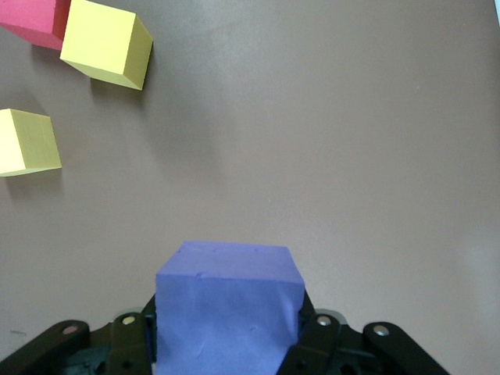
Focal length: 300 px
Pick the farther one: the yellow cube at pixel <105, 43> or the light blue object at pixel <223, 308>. yellow cube
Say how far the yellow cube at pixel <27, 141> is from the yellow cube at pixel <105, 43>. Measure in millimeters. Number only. 130
